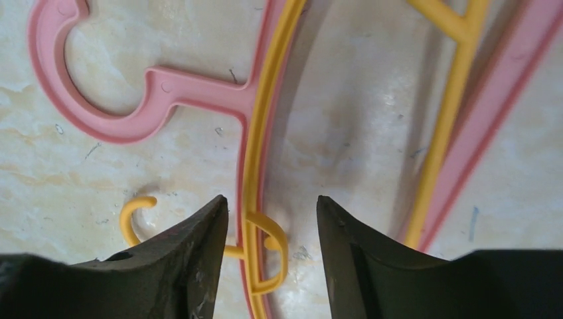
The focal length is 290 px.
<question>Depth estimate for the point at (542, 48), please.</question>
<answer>4.6 in.</answer>
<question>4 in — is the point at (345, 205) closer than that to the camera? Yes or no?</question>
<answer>No.</answer>
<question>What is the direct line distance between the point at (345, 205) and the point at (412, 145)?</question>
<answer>1.9 in.</answer>
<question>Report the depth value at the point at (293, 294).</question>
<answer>8.1 in.</answer>
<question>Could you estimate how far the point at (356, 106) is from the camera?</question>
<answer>5.5 in.</answer>
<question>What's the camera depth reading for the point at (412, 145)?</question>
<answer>5.7 in.</answer>
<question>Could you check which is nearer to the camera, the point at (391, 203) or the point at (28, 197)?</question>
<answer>The point at (391, 203).</answer>
